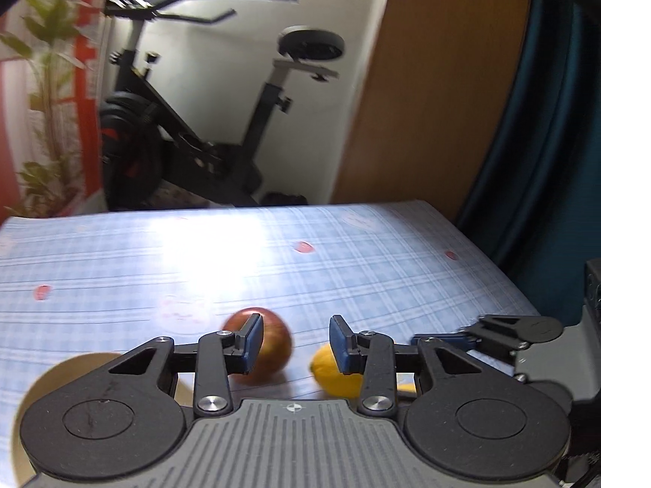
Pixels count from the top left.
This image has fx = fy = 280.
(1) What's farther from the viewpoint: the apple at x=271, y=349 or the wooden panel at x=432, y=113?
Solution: The wooden panel
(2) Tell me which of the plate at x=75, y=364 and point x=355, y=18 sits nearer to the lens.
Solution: The plate at x=75, y=364
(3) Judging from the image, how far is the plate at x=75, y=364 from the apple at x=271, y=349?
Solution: 16.0 cm
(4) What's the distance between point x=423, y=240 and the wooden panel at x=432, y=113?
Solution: 25.3 cm
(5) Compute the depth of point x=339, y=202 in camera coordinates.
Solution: 59.8 cm
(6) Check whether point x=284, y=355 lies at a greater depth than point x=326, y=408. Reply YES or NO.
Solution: YES
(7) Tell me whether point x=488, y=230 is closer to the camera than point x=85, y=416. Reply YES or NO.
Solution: NO
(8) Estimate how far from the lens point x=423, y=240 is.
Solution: 44.8 cm
